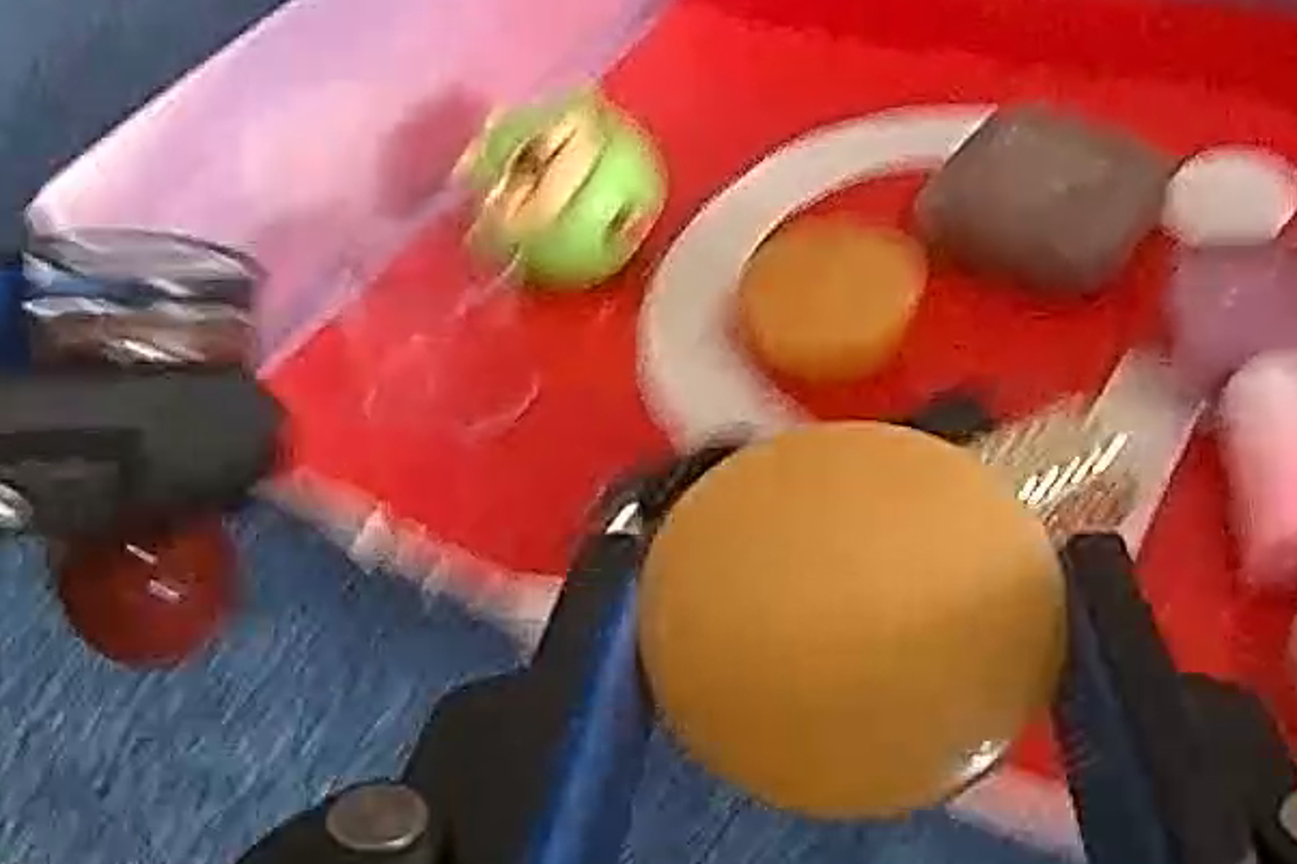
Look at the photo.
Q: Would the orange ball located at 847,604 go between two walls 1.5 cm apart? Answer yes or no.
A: No.
